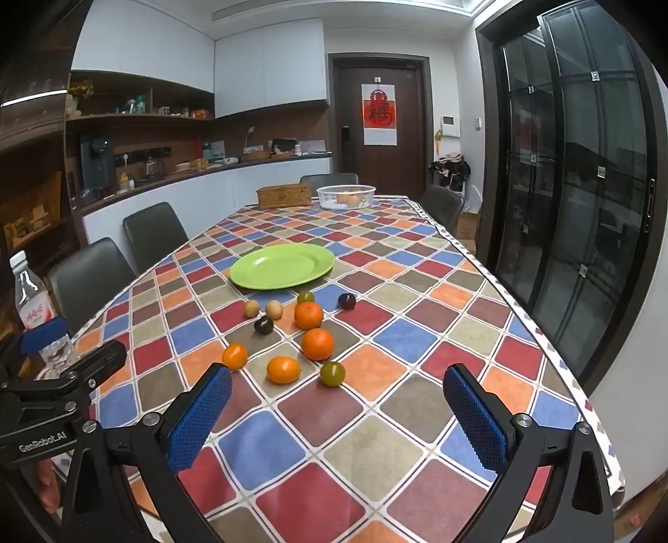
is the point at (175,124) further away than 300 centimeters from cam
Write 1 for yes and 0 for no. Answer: 0
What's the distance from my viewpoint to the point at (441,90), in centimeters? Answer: 180
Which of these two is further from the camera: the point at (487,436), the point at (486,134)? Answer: point at (486,134)
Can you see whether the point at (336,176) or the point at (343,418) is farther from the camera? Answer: point at (336,176)
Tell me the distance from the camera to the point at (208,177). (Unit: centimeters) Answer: 165
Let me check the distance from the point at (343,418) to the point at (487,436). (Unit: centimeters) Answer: 19
